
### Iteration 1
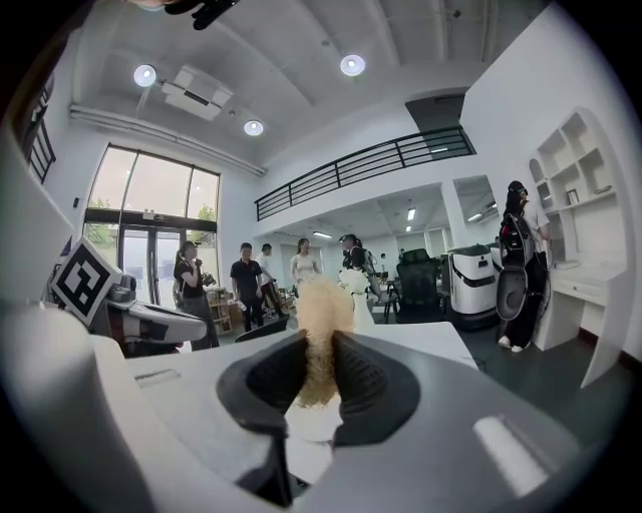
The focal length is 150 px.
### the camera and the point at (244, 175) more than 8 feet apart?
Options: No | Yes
Yes


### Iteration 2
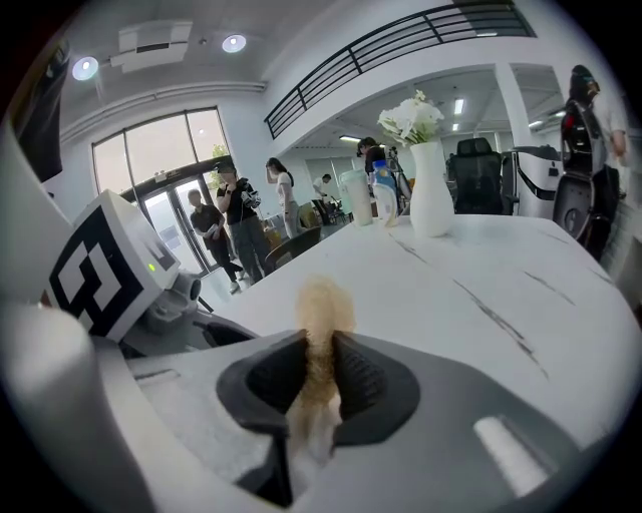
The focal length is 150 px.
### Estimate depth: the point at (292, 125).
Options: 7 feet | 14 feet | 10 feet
10 feet

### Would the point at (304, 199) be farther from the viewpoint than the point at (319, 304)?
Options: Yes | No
Yes

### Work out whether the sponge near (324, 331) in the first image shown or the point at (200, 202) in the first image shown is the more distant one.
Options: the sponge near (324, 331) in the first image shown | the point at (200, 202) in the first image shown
the point at (200, 202) in the first image shown

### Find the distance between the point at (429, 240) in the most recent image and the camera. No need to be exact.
1 foot

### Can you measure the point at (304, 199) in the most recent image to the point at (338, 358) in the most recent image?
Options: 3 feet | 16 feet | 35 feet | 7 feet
16 feet

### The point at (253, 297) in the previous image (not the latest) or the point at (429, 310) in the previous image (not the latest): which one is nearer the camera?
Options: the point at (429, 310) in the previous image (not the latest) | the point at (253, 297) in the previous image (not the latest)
the point at (429, 310) in the previous image (not the latest)

